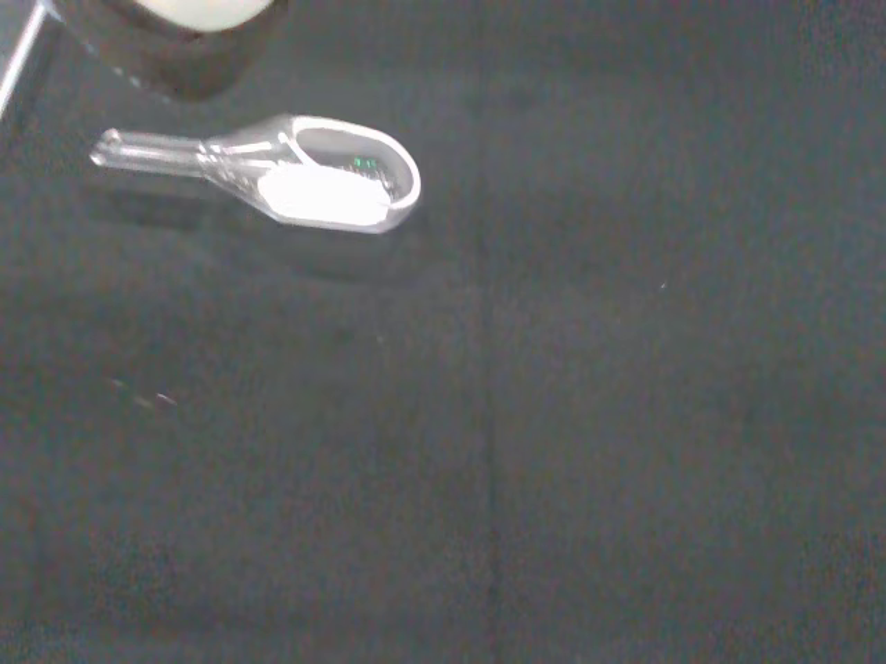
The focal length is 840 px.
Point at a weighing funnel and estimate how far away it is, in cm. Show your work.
Position in the image: (298, 187)
Endpoints: (94, 144), (421, 185)
Span in pixels = √((421 − 94)² + (185 − 144)²) = 330 px
True span ≈ 11.0 cm
Distance = focal length × true span / span in pixels = 840 × 11.0 / 330 = 28.0 cm
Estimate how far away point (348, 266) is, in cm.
28.2
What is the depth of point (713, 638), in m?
0.24
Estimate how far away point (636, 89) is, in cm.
36.2
